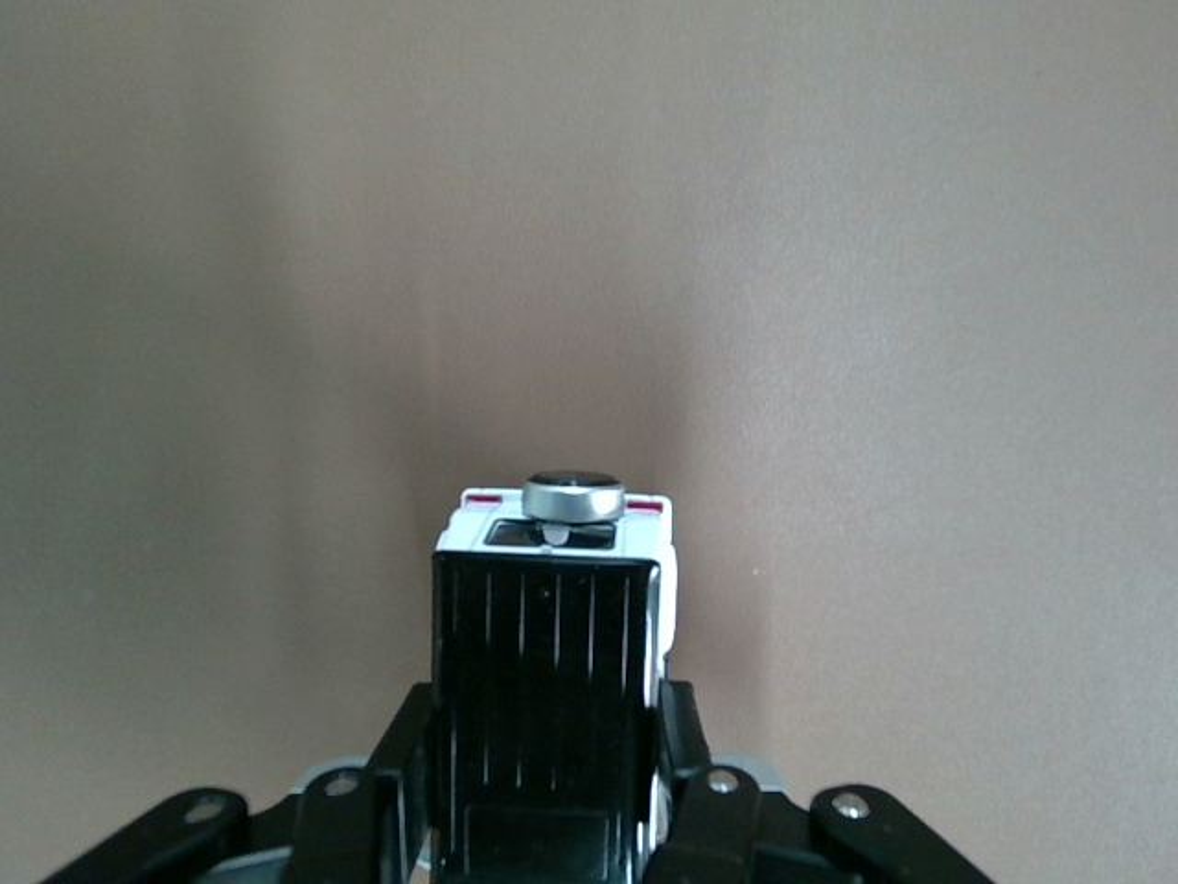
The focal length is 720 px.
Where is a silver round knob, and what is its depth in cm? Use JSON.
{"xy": [562, 496], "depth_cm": 13.3}
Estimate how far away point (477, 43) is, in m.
0.18
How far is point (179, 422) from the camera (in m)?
0.19
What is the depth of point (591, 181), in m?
0.18
